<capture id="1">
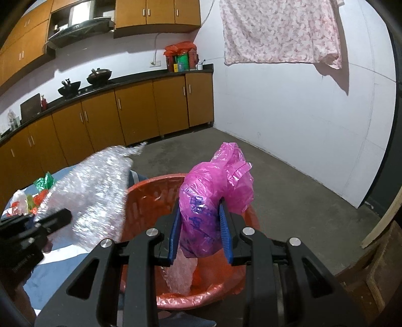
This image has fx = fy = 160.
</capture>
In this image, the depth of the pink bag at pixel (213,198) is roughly 10 centimetres.
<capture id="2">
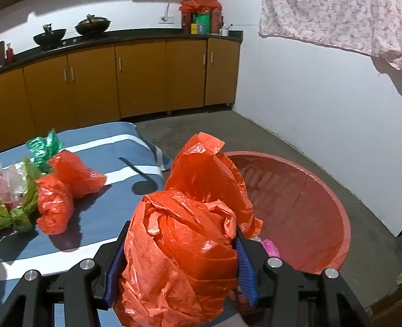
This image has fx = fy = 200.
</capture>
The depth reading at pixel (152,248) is 7 centimetres.
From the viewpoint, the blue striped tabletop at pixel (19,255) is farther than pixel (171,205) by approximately 6 centimetres.
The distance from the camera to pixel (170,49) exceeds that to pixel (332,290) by 138 centimetres.
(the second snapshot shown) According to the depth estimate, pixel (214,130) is 162 centimetres from the camera.
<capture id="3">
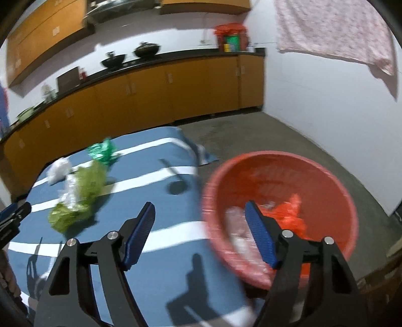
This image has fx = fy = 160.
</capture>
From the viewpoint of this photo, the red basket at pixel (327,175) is 24 centimetres away.
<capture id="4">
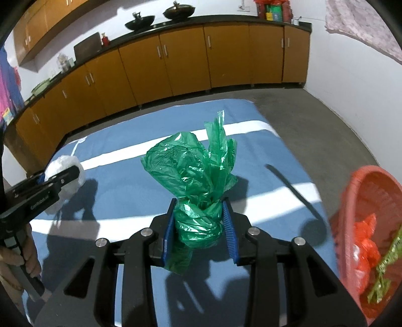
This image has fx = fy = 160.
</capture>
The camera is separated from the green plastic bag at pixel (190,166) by 10 centimetres.
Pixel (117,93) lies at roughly 123 centimetres from the camera.
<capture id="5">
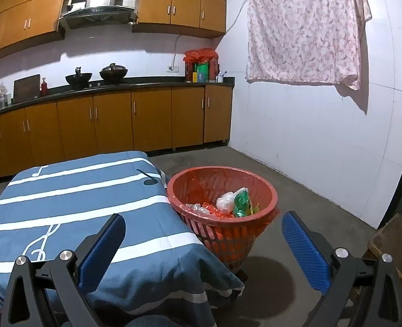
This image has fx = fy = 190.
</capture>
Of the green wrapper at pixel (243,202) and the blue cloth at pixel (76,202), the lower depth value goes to the blue cloth.
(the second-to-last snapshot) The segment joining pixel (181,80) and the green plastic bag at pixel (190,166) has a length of 139 centimetres.
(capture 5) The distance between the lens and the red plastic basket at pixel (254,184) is 53 centimetres.
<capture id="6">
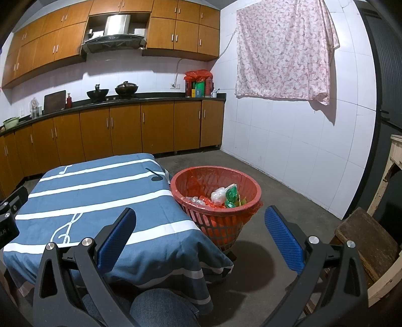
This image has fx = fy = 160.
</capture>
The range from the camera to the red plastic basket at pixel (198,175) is 57 centimetres.
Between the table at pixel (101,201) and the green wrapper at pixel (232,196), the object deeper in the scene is the green wrapper.
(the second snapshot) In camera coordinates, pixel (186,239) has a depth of 8 centimetres.
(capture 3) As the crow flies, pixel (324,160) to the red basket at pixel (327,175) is 106 centimetres.
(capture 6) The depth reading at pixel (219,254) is 33 centimetres.
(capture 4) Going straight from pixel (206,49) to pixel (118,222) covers 139 centimetres.
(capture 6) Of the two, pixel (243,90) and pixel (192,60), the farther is pixel (192,60).
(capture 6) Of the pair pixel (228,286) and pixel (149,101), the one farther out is pixel (149,101).
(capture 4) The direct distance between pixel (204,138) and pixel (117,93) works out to 144 centimetres.
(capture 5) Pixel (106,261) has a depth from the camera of 8 centimetres.
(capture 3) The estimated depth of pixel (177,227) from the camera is 19 centimetres.
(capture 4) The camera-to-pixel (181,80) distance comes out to 126 centimetres.
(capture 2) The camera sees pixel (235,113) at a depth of 197 centimetres.
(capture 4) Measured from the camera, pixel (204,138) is 23 centimetres away.
